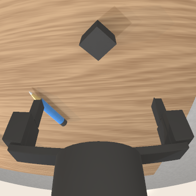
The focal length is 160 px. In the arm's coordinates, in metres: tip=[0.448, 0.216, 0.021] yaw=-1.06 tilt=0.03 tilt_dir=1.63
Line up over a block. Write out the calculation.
Block: at (97, 41)
Going straight down, the gripper lands at: (99, 51)
Gap right in the image ≈ -0.001 m
Gap up in the image ≈ 0.016 m
Image right, in the arm's axes = (cos(yaw), sin(yaw)) = (cos(-1.06), sin(-1.06)) = (0.489, -0.872)
Image up, in the arm's axes = (-sin(yaw), cos(yaw)) = (0.872, 0.489)
Move = gap right · image right + gap up · image up = -0.001 · (0.489, -0.872) + 0.016 · (0.872, 0.489) = (0.013, 0.009) m
New position = tip + move = (0.448, 0.216) + (0.013, 0.009) = (0.461, 0.225) m
Length of the move = √(0.013² + 0.009²) = 0.016 m
Already lined up (within 0.02 m)? 0.016 < 0.02, so yes
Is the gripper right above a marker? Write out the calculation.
Marker: at (51, 111)
Going straight down, the gripper lands at: (99, 51)
Gap right in the image ≈ -0.104 m
Gap up in the image ≈ -0.150 m
Image right, in the arm's axes = (cos(yaw), sin(yaw)) = (cos(-1.06), sin(-1.06)) = (0.489, -0.872)
Image up, in the arm's axes = (-sin(yaw), cos(yaw)) = (0.872, 0.489)
Move = gap right · image right + gap up · image up = -0.104 · (0.489, -0.872) + (-0.150) · (0.872, 0.489) = (-0.182, 0.017) m
New position = tip + move = (0.448, 0.216) + (-0.182, 0.017) = (0.266, 0.233) m
Length of the move = √((-0.182)² + 0.017²) = 0.183 m
Lined up (within 0.02 m)? 0.183 ≥ 0.02, so no
